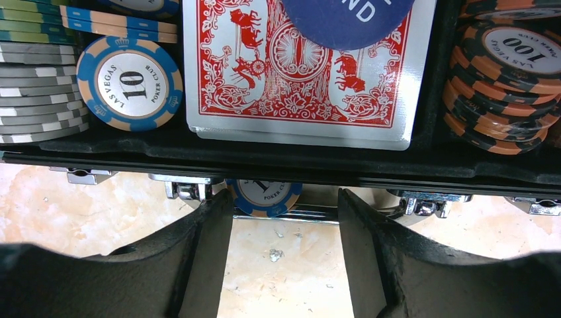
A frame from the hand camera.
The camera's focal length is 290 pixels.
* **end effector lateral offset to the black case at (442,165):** 2.3 inches right
